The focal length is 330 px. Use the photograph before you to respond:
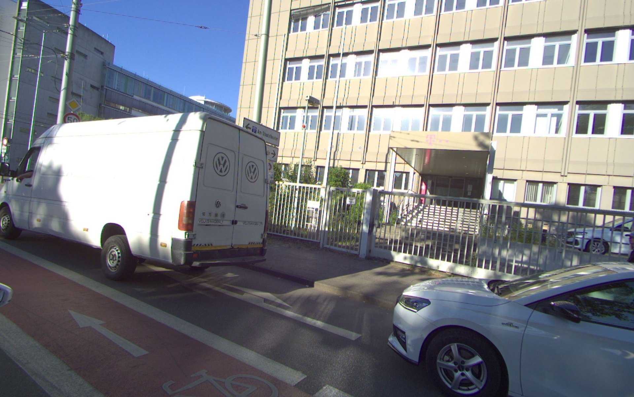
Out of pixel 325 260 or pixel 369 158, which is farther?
pixel 369 158

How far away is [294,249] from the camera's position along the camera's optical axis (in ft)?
33.1

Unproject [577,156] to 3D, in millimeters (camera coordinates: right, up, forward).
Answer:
(17126, 3253, 21588)

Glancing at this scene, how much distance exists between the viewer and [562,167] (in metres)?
21.7

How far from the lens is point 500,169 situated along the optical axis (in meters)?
23.4

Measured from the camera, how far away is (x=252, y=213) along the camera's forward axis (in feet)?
18.3

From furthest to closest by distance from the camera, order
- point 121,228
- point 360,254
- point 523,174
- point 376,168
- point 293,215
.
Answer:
point 376,168 → point 523,174 → point 293,215 → point 360,254 → point 121,228

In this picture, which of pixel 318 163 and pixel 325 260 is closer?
pixel 325 260

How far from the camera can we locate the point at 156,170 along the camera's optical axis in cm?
475

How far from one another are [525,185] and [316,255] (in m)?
19.8

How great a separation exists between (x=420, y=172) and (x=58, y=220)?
23554mm

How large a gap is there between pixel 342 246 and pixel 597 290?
8916mm

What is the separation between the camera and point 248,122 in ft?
33.1

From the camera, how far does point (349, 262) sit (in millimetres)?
8916

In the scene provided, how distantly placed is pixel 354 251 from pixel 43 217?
737 cm

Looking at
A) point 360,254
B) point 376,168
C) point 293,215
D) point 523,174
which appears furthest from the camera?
point 376,168

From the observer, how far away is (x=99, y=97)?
5935 centimetres

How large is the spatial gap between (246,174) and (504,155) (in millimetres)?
23315

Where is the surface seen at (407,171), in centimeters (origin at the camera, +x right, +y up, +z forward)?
(720, 277, 2621)

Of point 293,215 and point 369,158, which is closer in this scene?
point 293,215

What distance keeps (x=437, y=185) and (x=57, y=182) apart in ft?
79.6

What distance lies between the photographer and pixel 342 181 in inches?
1010

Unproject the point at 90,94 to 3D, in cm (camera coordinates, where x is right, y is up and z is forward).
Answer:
(-4016, 1908, 5746)
